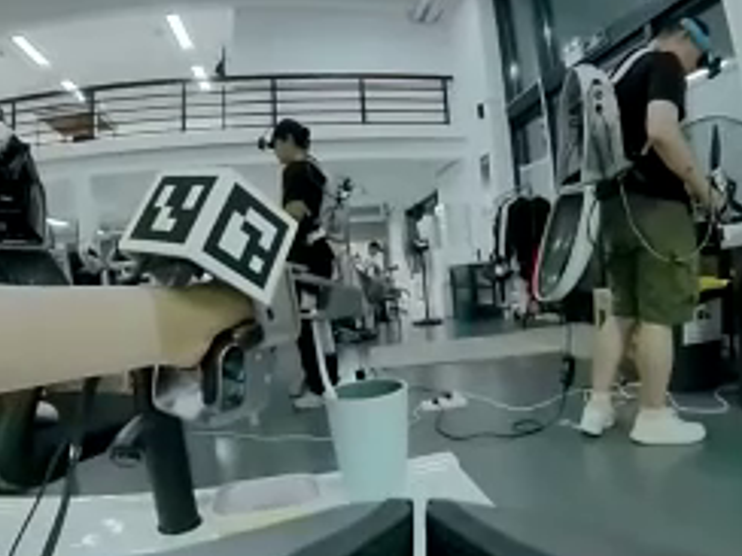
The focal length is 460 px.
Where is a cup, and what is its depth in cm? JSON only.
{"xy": [369, 432], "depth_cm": 42.7}
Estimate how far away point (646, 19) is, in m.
3.295
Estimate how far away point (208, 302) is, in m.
0.286
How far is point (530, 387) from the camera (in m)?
2.546
